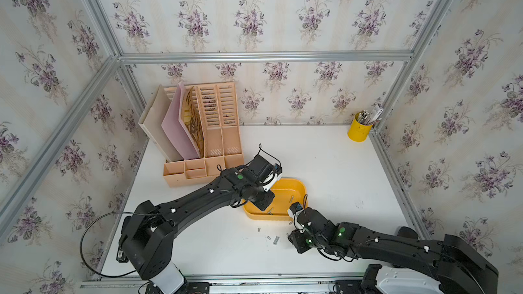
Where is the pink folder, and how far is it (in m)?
(186, 149), 0.974 m
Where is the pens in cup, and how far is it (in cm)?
(370, 118), 109.3 cm
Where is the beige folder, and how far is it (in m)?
(152, 119), 0.848 m
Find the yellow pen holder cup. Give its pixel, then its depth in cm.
(358, 131), 111.5 cm
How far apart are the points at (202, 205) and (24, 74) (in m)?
0.568
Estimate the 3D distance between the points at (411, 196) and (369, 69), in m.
0.585
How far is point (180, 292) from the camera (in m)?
0.644
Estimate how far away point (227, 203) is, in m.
0.572
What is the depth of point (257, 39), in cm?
95.3
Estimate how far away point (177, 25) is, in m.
0.896
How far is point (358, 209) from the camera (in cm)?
94.2
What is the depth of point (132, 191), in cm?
99.4
